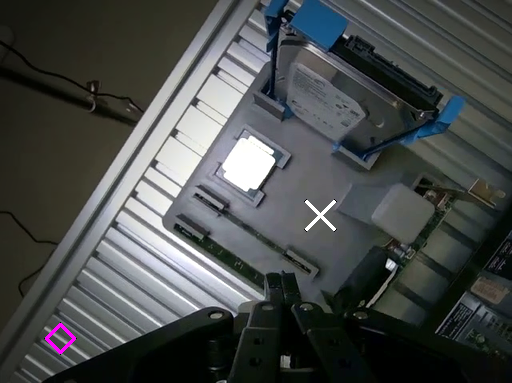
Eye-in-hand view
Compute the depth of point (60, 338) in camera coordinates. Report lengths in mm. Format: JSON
{"result_mm": 349}

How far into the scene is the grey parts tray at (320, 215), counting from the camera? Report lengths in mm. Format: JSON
{"result_mm": 320}

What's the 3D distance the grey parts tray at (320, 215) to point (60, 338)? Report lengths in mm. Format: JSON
{"result_mm": 319}

